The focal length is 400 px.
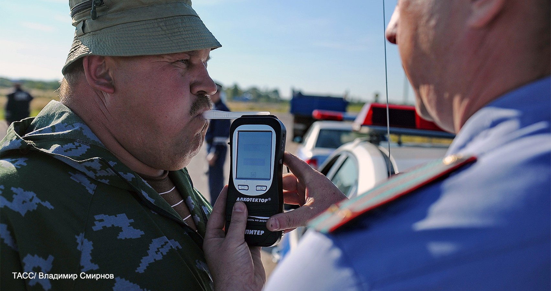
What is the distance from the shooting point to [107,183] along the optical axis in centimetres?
140

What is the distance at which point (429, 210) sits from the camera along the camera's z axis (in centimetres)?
60

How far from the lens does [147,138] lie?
64.6 inches

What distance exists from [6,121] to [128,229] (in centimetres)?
1095

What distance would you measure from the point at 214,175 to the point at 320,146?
2406 mm

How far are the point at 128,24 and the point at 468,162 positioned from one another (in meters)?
1.39

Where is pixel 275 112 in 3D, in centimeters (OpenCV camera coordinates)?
(0, -382, 4550)

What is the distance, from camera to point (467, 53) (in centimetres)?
71

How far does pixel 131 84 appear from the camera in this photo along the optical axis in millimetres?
1618

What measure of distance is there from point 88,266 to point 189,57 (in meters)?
0.93

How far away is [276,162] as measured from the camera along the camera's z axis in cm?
160

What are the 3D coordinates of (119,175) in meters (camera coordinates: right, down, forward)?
(-0.56, 0.11, 1.43)

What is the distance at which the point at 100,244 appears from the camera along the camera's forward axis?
1.28m

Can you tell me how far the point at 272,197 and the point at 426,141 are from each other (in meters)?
5.33

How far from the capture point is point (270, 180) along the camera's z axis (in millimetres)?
1580

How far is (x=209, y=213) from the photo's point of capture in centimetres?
203

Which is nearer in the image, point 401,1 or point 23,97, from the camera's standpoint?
point 401,1

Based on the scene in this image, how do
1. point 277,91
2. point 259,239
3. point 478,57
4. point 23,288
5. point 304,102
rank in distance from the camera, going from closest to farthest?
point 478,57 < point 23,288 < point 259,239 < point 304,102 < point 277,91

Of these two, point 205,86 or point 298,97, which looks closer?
point 205,86

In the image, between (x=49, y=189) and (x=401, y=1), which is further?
(x=49, y=189)

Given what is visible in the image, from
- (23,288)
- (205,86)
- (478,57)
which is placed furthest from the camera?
(205,86)

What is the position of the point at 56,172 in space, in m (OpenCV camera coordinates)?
(-0.74, 0.09, 1.34)

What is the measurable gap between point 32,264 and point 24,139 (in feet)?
1.53
